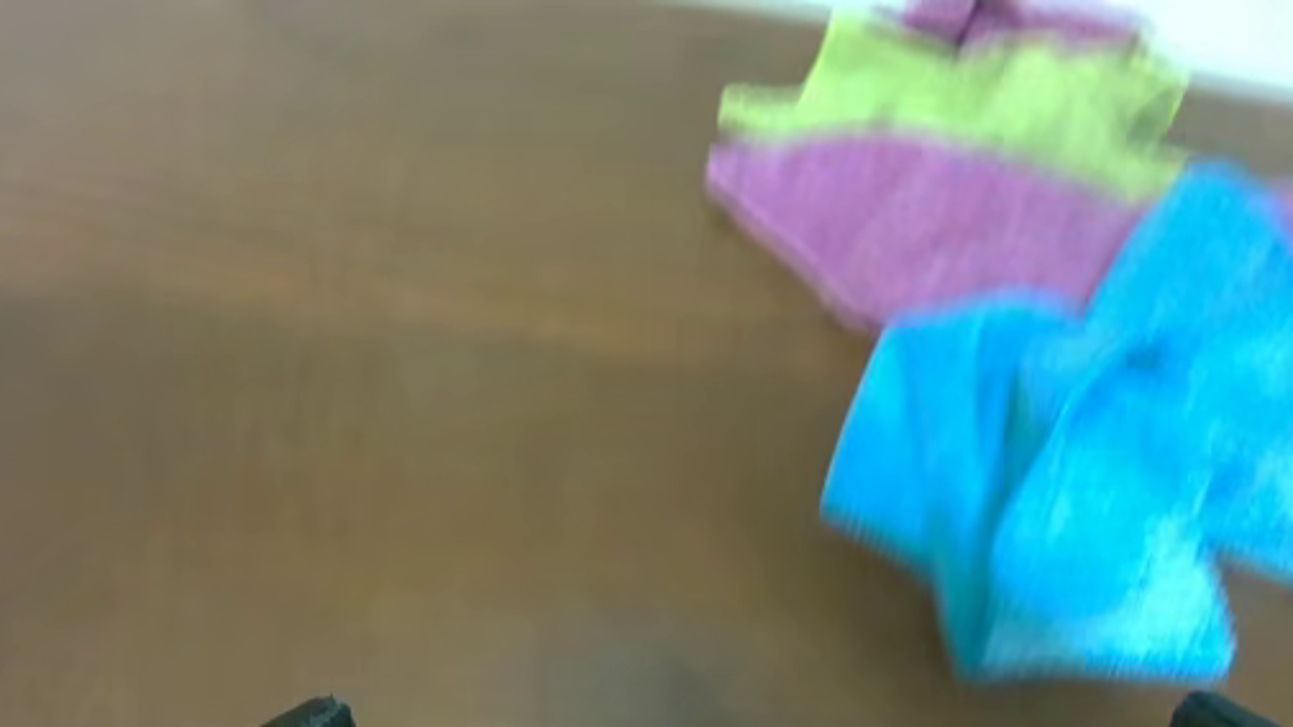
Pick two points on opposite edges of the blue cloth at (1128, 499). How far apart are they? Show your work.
Physical size ≈ 13.3 cm
Endpoints: (1020, 294), (1221, 675)
Size in the image = √((1221 - 1020)² + (675 - 294)²) = 431 px
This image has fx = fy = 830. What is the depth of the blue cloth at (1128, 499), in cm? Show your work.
Distance from the camera = focal length · physical size / size in the image = 830 · 13.3 / 431 = 25.6 cm
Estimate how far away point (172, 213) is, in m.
0.323
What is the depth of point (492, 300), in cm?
32.0
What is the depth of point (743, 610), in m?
0.251
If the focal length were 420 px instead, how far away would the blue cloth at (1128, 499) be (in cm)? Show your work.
Distance from the camera = focal length · physical size / size in the image = 420 · 13.3 / 431 = 13.0 cm
